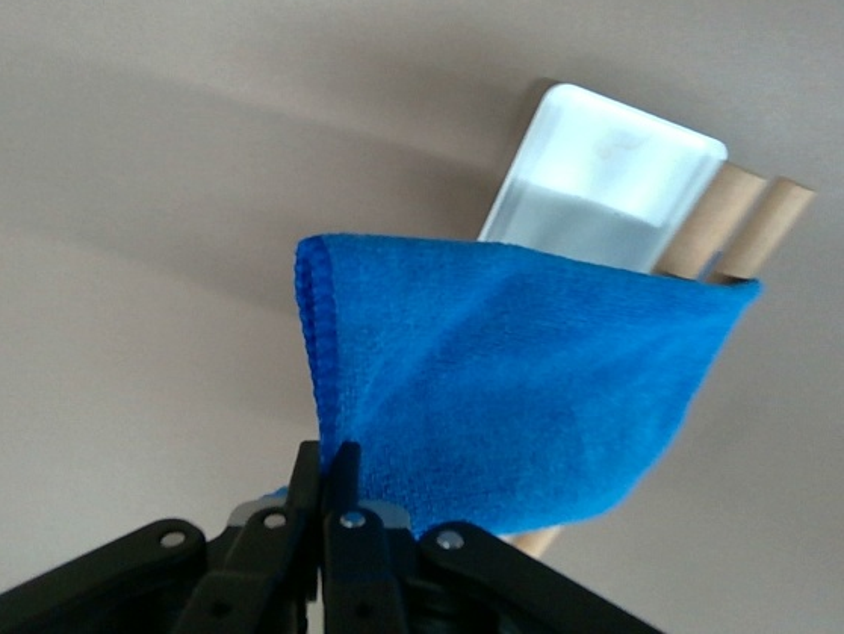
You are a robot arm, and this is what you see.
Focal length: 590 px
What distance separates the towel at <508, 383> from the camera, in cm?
Roughly 19.6 centimetres.
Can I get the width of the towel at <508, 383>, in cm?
Close to 9.2 centimetres.
